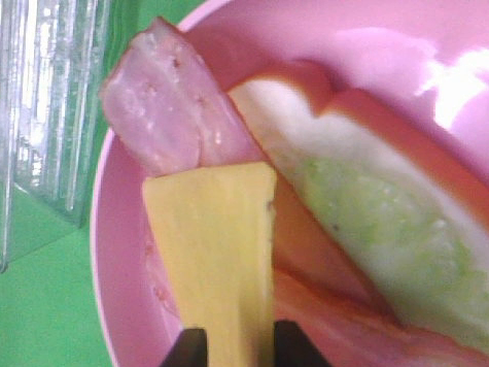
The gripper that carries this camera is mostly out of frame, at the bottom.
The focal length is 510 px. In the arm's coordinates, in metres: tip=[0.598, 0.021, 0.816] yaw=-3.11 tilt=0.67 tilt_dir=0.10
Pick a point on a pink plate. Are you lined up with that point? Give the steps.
Pink plate: pixel (468, 67)
Where the gripper would land, going straight down: (300, 304)
Gap right in the image ≈ 0.023 m
Gap up in the image ≈ 0.062 m
Image right, in the arm's axes = (cos(yaw), sin(yaw)) = (cos(-3.11), sin(-3.11)) = (-1.000, -0.032)
Image up, in the arm's axes = (-sin(yaw), cos(yaw)) = (0.032, -1.000)
Move = gap right × image right + gap up × image up = 0.023 × (-1.000, -0.032) + 0.062 × (0.032, -1.000) = (-0.021, -0.063) m
Goal = tip + move = (0.598, 0.021) + (-0.021, -0.063) = (0.577, -0.042) m
Length of the move = √((-0.021)² + (-0.063)²) = 0.066 m
Lined up (within 0.02 m)? 0.066 ≥ 0.02, so no
